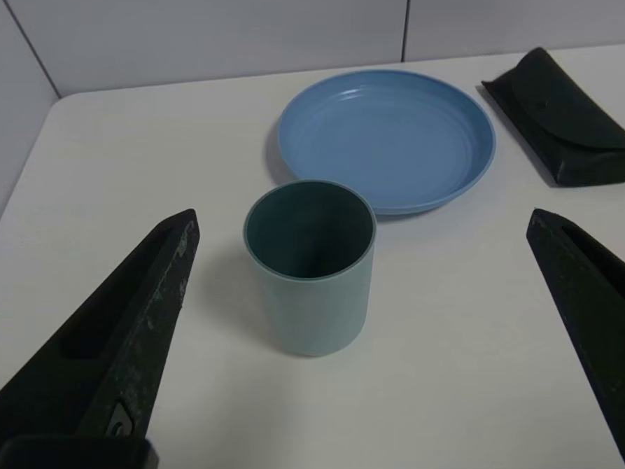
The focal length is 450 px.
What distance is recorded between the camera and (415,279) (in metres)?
0.340

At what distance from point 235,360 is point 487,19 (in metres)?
0.454

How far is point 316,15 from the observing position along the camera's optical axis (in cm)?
48.6

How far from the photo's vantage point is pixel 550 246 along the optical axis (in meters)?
0.111

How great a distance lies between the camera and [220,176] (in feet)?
1.403

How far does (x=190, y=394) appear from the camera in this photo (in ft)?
0.973

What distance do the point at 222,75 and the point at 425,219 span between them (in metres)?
0.310

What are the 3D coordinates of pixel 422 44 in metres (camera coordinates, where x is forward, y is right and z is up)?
(0.518, 0.128, 0.220)

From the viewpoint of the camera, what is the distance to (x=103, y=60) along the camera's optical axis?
0.510 meters

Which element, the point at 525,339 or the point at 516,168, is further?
the point at 516,168

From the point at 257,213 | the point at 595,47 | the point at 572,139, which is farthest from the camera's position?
the point at 595,47

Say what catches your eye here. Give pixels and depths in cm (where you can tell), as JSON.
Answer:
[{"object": "blue plate", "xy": [387, 136], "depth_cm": 44.0}, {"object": "black case", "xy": [560, 136], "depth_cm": 38.7}, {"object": "teal cup", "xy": [311, 273]}]

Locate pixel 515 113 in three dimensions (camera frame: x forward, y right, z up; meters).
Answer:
(0.435, 0.199, 0.118)

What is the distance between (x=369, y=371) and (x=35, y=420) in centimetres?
25.4

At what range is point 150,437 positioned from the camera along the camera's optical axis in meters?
0.282

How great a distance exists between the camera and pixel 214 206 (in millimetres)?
404

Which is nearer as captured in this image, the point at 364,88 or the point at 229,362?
the point at 229,362

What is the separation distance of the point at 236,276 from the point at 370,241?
15.6cm
